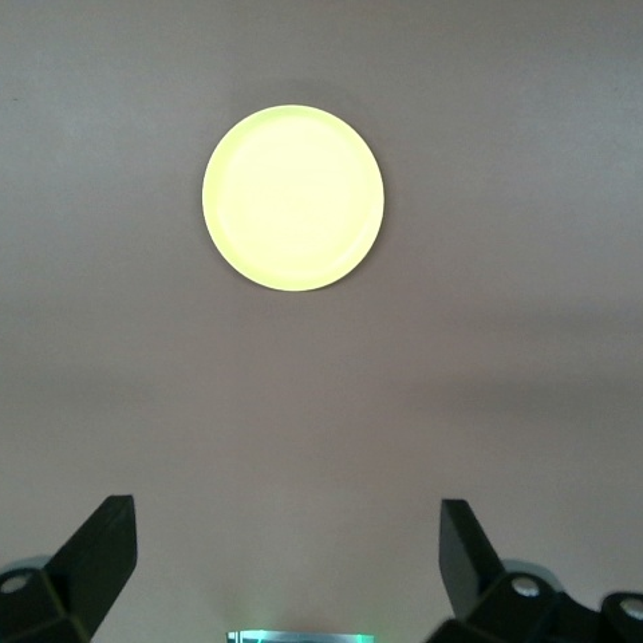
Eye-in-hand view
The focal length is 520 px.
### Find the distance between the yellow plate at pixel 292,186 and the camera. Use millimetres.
Approximately 538 mm.

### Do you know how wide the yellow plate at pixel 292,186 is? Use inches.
I'd put it at 7.3 in.

